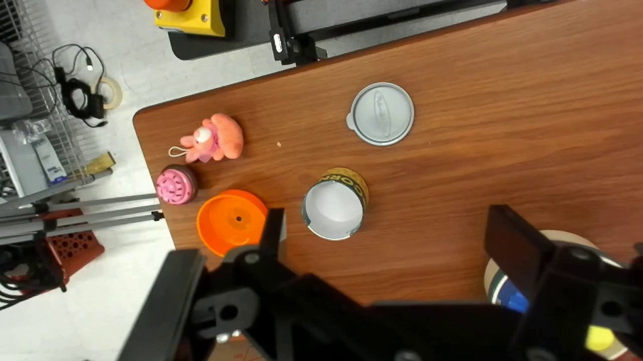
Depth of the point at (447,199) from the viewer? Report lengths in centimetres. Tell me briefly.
Looking through the camera, the point at (447,199) is about 39.7 cm away.
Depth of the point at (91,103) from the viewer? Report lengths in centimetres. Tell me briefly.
Looking through the camera, the point at (91,103) is about 130.0 cm away.
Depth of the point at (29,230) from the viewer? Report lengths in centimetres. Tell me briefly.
Looking through the camera, the point at (29,230) is about 97.9 cm away.
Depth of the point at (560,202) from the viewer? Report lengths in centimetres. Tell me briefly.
Looking through the camera, the point at (560,202) is about 36.6 cm away.
